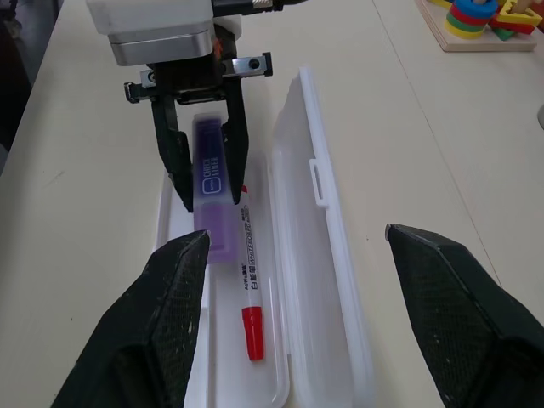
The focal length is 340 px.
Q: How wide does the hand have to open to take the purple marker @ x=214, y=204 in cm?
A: Approx. 2.3 centimetres
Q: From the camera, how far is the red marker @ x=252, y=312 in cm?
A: Approx. 22.0 centimetres
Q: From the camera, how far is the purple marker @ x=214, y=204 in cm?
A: Approx. 20.7 centimetres
